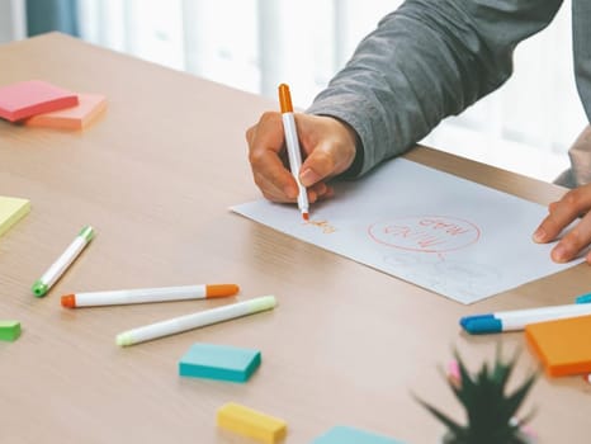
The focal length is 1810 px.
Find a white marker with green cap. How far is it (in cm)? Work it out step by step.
Pixel: (195, 320)
Edge pixels: (114, 340), (275, 300)
Span in pixels = sqrt((275 - 114)^2 + (340 - 300)^2) = 166 px
Actual span: about 12.1 cm
Depth = focal length * actual span / span in pixels = 1810 * 12.1 / 166 = 131.9 cm
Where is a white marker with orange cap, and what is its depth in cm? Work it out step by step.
Pixel: (149, 294)
Edge pixels: (61, 301), (239, 289)
Span in pixels = sqrt((239 - 61)^2 + (301 - 289)^2) = 178 px
Actual span: about 13.3 cm
Depth = focal length * actual span / span in pixels = 1810 * 13.3 / 178 = 135.2 cm
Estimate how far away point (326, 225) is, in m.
1.50
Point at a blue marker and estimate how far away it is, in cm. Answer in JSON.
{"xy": [542, 315], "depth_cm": 130.9}
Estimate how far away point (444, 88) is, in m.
1.79
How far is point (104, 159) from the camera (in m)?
1.65
